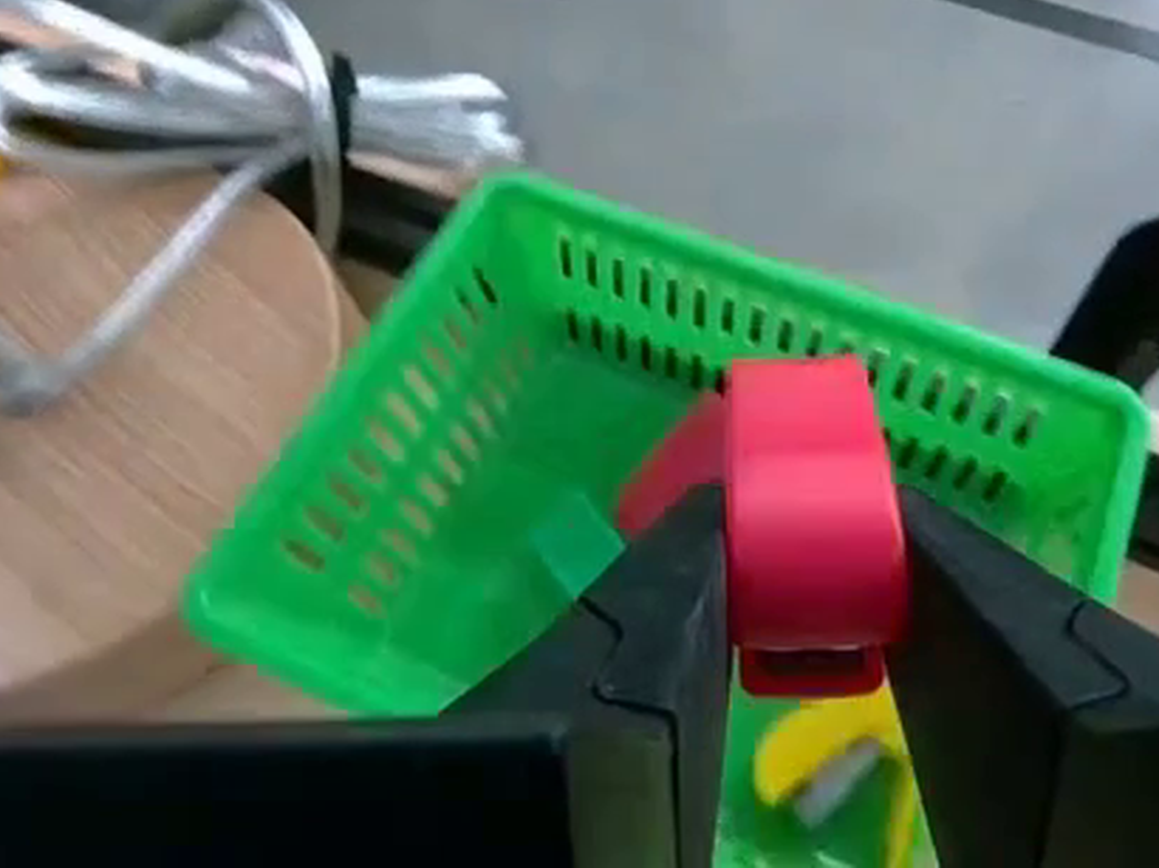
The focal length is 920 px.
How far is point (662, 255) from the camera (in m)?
0.201
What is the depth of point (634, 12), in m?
1.463
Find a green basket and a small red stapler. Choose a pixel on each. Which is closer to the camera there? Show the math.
Green basket: pixel (513, 530), depth ≈ 22.1 cm
Small red stapler: pixel (807, 507), depth ≈ 9.0 cm
Comparison: 9.0 < 22.1
Closer: small red stapler
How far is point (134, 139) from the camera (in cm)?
23.7
